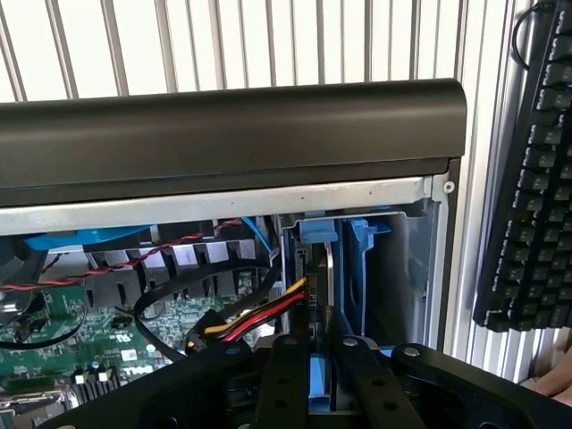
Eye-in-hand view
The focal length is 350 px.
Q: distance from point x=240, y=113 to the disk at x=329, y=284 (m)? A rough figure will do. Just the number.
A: 0.09
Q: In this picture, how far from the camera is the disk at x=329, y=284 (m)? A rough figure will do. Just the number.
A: 0.18
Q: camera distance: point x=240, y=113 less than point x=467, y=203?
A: Yep.
